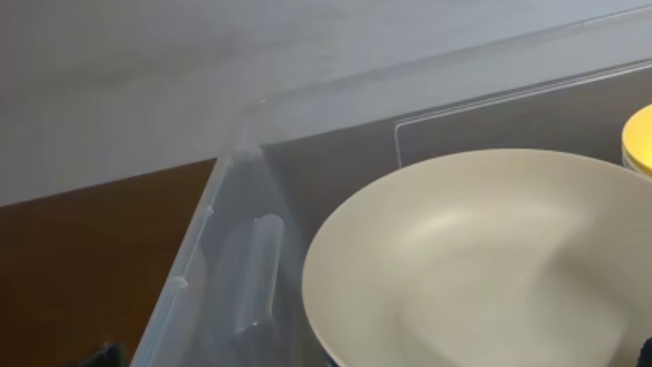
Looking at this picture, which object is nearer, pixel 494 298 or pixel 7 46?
pixel 494 298

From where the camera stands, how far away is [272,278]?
26.3cm

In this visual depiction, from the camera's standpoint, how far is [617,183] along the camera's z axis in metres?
0.291

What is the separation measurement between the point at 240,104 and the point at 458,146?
33.1 centimetres

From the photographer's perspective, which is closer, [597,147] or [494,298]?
[494,298]

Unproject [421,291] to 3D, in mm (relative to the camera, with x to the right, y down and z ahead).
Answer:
(56, 64, 304)

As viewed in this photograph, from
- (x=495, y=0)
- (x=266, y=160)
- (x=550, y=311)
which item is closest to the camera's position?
(x=550, y=311)

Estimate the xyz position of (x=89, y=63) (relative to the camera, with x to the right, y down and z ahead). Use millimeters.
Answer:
(-260, -133, 616)

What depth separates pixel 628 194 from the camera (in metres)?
0.285

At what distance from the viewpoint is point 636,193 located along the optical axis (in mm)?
281

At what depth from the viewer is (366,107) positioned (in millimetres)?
361

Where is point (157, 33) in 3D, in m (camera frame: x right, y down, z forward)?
(-0.181, -0.164, 0.595)

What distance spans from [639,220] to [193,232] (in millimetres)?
236

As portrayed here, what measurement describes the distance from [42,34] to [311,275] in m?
0.499

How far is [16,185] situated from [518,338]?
2.130 feet

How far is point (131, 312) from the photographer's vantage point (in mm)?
432

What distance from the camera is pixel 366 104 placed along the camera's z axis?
36.0cm

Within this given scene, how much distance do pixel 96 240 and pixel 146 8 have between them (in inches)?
9.76

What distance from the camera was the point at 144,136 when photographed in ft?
2.143

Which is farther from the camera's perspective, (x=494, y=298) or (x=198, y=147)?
(x=198, y=147)

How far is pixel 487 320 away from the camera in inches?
10.89

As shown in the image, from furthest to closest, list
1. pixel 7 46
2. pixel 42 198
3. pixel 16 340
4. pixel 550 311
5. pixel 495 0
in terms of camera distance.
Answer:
pixel 42 198 > pixel 7 46 > pixel 495 0 > pixel 16 340 > pixel 550 311

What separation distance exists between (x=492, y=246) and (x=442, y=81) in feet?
0.377
